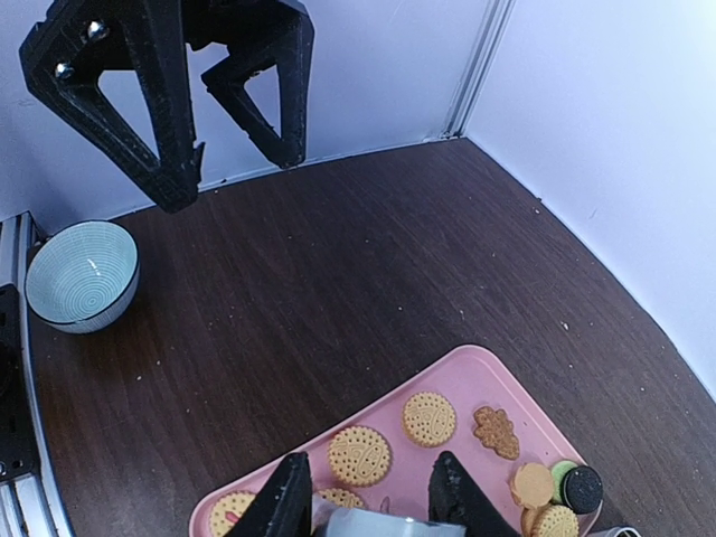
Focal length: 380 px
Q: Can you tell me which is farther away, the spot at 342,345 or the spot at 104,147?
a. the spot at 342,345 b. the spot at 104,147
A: a
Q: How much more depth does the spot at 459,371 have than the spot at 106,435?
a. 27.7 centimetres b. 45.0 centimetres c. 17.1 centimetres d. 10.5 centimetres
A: d
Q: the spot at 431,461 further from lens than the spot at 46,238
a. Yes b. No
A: b
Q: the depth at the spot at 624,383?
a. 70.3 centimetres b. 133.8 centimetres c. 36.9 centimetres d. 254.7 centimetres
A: c
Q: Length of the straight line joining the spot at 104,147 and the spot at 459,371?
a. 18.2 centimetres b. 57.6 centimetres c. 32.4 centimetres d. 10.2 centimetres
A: c
